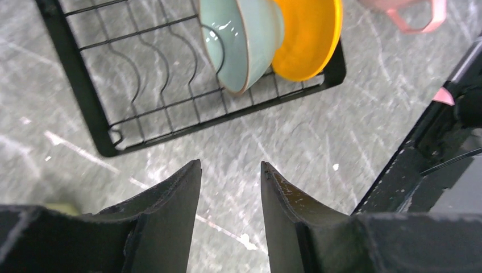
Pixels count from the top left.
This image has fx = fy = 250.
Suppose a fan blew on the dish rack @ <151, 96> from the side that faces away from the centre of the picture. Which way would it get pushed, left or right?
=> right
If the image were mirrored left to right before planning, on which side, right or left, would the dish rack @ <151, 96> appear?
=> right
